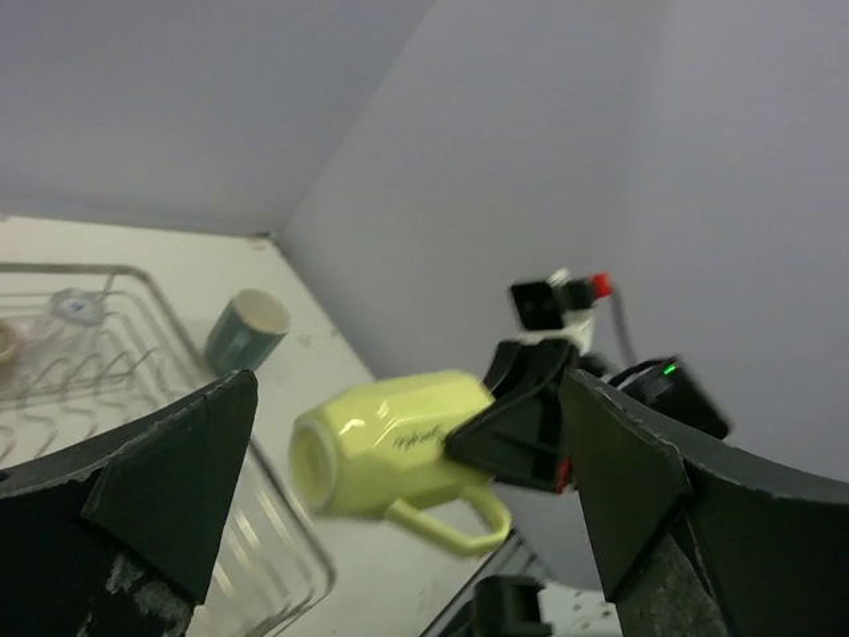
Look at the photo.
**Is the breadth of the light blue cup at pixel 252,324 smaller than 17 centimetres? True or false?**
true

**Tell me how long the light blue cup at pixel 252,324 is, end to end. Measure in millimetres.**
Around 120 millimetres long.

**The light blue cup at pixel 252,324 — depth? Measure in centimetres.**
62.4 centimetres from the camera.

